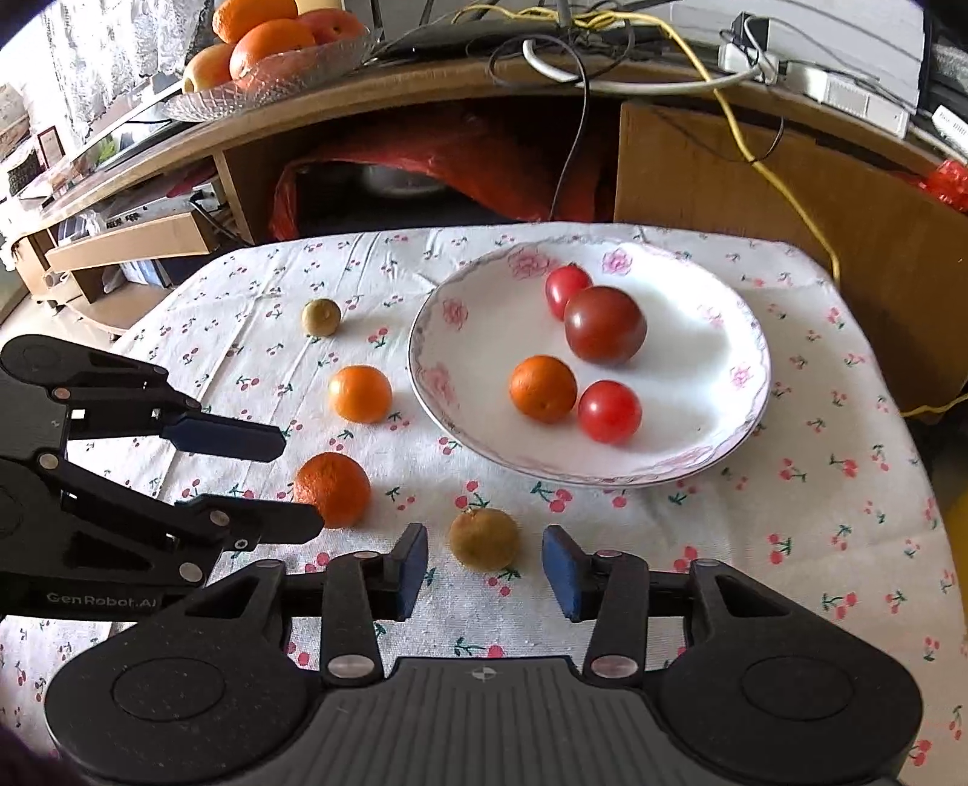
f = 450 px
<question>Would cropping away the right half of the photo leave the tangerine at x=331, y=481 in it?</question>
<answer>yes</answer>
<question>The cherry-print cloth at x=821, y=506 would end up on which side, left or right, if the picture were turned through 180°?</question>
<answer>left</answer>
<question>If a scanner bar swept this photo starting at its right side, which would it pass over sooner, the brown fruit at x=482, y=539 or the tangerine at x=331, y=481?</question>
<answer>the brown fruit</answer>
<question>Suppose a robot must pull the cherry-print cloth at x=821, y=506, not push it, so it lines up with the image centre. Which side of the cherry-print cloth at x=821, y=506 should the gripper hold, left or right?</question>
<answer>left</answer>
